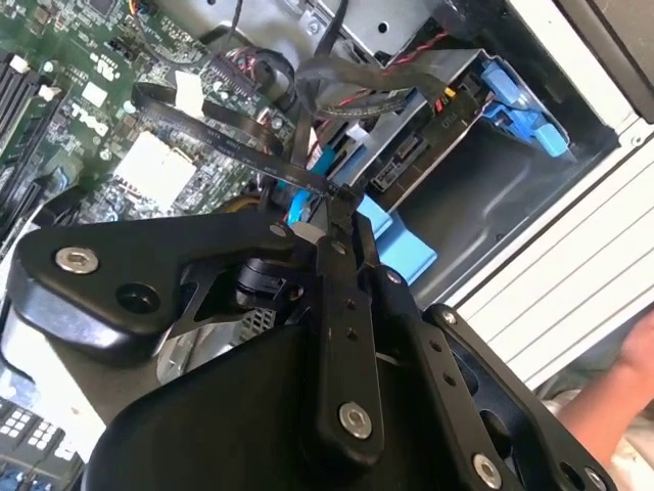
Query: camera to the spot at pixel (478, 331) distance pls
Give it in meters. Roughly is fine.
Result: Looks like 0.41m.
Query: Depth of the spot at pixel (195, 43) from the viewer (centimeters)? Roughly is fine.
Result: About 27cm.
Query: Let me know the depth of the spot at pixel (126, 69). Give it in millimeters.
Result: Close to 270mm.
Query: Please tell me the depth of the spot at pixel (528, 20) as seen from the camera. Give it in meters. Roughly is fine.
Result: Roughly 0.14m from the viewpoint.
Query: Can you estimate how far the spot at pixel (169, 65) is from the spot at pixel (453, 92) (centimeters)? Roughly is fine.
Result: Estimated: 20cm.
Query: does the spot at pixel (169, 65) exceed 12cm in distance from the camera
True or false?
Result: True.
